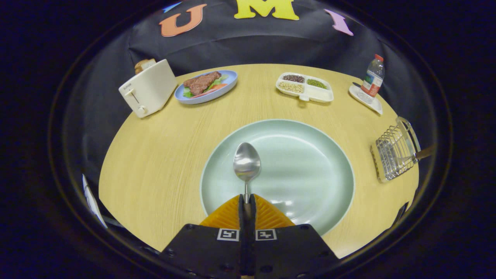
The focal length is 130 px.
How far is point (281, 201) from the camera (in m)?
0.138
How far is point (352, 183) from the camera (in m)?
0.117
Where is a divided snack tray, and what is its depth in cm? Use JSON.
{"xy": [317, 94], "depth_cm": 26.7}
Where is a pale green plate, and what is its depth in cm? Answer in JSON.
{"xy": [303, 181], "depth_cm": 15.2}
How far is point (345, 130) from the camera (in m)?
0.205
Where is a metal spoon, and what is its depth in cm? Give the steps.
Position in the image: (247, 158)
Endpoints: (235, 173), (258, 173)
Span in the image = 258 − 235 = 23 px
Real span ≈ 3.0 cm
Distance from the camera = focal length × real span / span in the image = 130 × 3.0 / 23 = 17.0 cm
